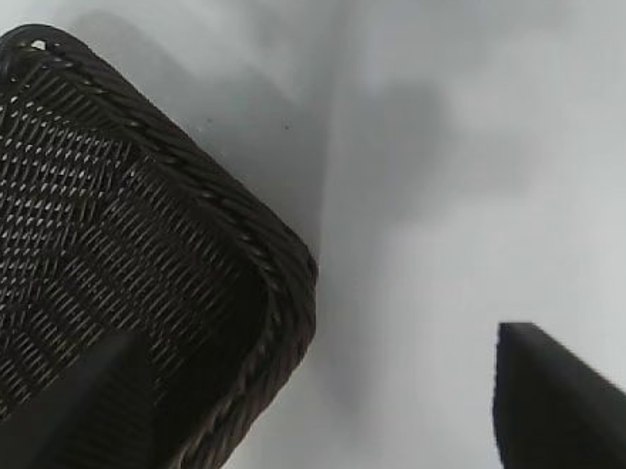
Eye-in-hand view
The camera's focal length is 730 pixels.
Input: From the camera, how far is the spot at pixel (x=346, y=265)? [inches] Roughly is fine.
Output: about 14 inches
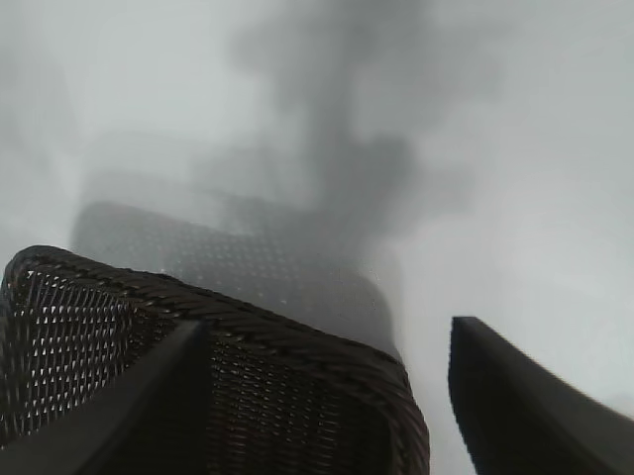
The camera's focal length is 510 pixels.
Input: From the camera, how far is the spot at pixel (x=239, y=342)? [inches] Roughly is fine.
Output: about 10 inches
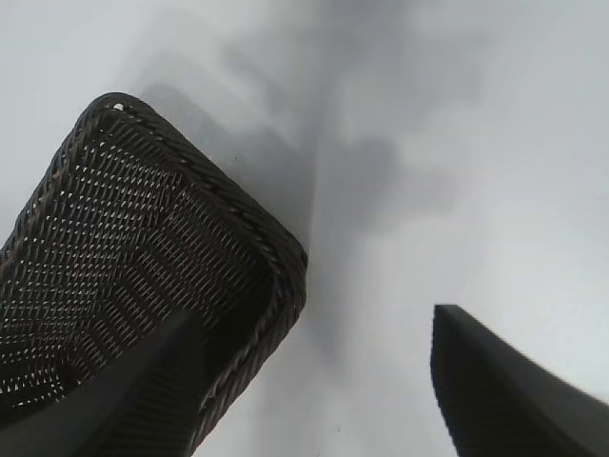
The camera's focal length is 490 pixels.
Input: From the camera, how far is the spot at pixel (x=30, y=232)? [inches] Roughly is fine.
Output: about 14 inches
